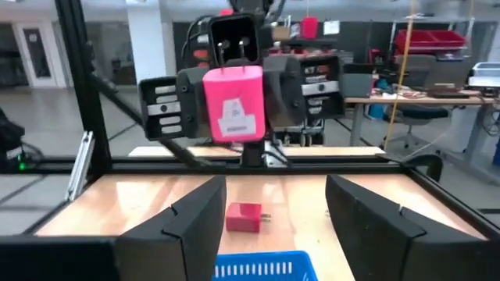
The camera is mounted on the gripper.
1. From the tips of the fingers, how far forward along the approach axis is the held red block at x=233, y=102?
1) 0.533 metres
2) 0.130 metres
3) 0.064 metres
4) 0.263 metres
3)
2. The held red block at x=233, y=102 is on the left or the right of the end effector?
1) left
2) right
1)
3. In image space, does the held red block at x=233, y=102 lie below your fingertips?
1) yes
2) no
2)
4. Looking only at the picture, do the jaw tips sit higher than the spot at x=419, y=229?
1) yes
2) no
1)
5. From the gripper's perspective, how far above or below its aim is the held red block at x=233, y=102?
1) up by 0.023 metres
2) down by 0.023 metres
1)
